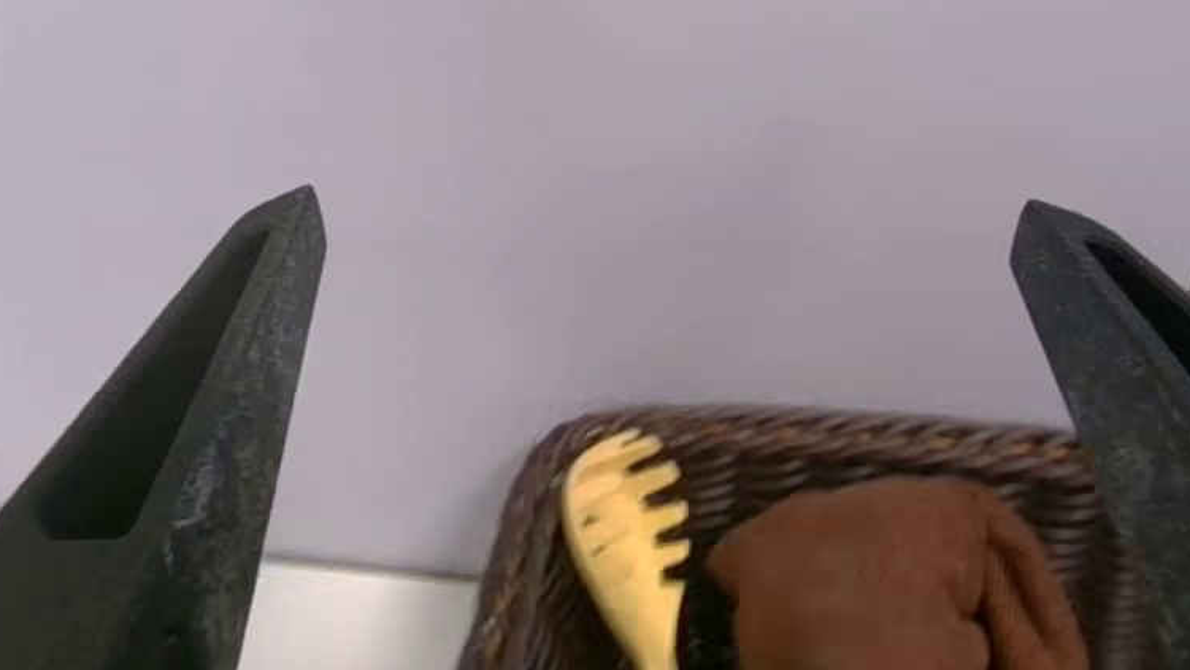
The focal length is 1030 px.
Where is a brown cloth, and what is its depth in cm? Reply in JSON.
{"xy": [908, 635], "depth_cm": 23.7}
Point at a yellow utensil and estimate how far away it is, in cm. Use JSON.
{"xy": [619, 524], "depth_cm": 27.5}
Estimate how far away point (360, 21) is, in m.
0.238
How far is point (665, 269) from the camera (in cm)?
27.4
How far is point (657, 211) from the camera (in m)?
0.263
